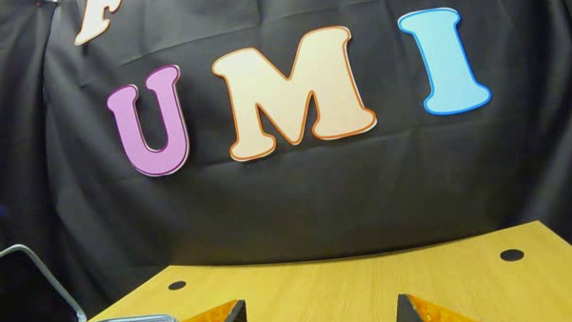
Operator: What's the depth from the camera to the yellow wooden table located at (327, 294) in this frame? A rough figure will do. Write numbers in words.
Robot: fifty-eight centimetres
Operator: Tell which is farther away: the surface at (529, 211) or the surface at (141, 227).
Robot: the surface at (141, 227)
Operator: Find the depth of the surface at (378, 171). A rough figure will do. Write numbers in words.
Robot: sixty-nine centimetres
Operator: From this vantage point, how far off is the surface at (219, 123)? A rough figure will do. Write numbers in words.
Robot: seventy-six centimetres
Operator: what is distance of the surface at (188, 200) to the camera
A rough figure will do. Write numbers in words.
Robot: eighty centimetres
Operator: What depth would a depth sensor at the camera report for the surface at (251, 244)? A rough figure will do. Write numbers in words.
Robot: eighty centimetres
